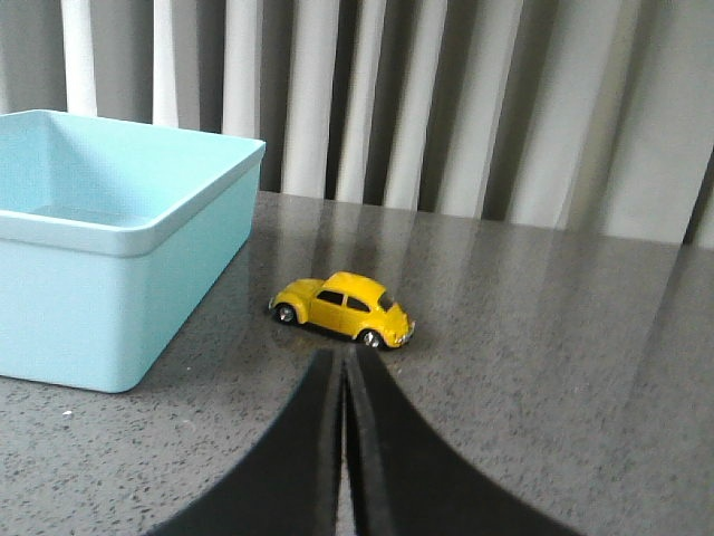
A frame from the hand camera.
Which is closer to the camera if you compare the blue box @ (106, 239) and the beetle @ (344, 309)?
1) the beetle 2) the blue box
2) the blue box
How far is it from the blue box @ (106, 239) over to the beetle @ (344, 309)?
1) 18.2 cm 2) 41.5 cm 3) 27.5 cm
1) 18.2 cm
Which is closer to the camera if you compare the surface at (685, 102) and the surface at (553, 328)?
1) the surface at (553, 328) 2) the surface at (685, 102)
1) the surface at (553, 328)
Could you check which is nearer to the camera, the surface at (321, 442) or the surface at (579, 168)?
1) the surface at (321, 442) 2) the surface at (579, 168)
1) the surface at (321, 442)
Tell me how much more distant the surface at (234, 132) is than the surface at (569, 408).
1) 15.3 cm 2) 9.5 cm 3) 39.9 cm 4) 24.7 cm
3) 39.9 cm
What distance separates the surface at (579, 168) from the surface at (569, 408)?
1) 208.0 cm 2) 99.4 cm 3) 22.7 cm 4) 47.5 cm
4) 47.5 cm
